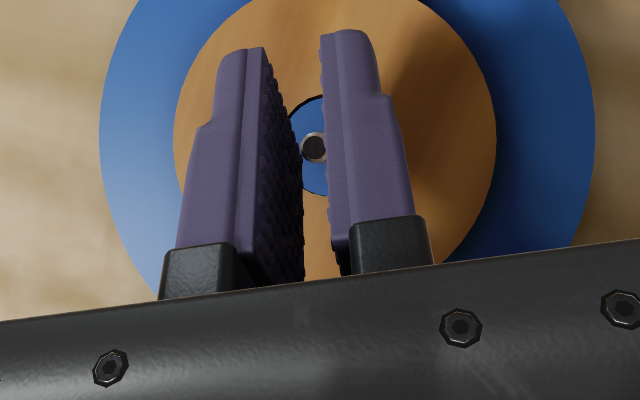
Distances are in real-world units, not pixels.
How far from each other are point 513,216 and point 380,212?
0.12 m

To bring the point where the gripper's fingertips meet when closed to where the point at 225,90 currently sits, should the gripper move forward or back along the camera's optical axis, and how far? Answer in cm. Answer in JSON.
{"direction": "back", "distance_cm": 2.2}

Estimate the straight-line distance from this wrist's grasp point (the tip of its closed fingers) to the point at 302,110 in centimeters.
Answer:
4.7

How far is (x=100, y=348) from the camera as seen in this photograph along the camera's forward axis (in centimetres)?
7.0

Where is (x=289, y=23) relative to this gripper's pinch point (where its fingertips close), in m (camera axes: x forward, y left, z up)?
(0.045, 0.007, 0.034)

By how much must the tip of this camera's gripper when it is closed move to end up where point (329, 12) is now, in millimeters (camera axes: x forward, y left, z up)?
(43, -5, 37)

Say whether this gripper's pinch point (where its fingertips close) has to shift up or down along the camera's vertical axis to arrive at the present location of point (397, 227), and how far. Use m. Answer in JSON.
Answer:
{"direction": "down", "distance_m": 0.027}

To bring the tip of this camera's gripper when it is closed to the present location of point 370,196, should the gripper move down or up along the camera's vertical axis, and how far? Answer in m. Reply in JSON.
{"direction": "down", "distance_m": 0.022}

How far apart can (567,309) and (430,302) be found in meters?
0.01

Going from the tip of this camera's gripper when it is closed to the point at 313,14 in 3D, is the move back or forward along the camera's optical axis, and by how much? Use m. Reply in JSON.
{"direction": "forward", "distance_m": 0.044}

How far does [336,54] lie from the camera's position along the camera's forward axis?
107 millimetres

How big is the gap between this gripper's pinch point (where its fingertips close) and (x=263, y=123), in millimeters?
28

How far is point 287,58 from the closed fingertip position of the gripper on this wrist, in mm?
52

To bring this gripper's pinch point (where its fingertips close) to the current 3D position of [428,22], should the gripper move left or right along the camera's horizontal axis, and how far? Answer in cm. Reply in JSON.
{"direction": "right", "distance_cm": 3.6}

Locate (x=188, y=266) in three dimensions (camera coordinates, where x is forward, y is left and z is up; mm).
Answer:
(81, 20, -10)

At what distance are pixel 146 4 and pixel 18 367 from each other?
156 mm

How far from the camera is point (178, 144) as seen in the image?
0.18 metres

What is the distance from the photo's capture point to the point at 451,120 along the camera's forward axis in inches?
6.77

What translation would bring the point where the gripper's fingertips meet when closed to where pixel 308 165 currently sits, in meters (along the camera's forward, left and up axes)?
(0.048, 0.001, -0.012)

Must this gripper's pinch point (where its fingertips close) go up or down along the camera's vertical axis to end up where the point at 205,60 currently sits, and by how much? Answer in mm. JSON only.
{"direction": "up", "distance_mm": 23}
